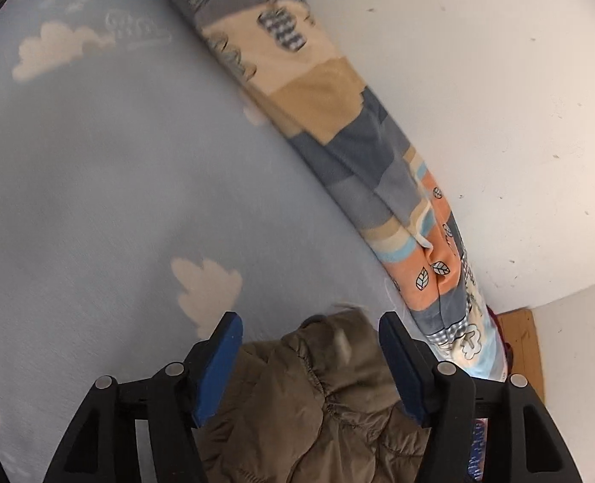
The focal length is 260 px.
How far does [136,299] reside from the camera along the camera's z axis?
0.19 m

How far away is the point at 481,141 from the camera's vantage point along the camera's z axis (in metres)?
0.67

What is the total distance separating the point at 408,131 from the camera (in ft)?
2.48

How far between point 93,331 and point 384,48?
0.90 meters

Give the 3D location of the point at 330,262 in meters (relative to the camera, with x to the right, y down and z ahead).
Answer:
(0.052, 0.034, 0.416)

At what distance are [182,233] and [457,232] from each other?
867 millimetres

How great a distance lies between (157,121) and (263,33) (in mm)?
215

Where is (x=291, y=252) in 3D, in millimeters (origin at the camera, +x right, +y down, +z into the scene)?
(-8, 15, 356)

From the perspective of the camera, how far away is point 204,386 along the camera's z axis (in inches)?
2.74

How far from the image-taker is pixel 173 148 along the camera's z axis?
26.0 cm

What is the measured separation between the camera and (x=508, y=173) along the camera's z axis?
2.262 ft

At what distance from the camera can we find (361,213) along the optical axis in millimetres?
465

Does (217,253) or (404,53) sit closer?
(217,253)

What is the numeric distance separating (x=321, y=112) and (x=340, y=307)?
1.025 ft

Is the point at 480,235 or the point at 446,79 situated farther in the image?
the point at 480,235

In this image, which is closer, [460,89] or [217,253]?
[217,253]

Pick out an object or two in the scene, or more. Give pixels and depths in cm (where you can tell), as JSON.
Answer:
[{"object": "olive-brown quilted jacket", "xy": [314, 407]}, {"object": "rolled patchwork blanket", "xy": [356, 151], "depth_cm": 41.6}, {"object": "white wall", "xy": [505, 91], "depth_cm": 52.4}, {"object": "light blue bed sheet", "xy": [100, 201], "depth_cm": 18.5}]

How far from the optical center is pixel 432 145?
75.5 cm
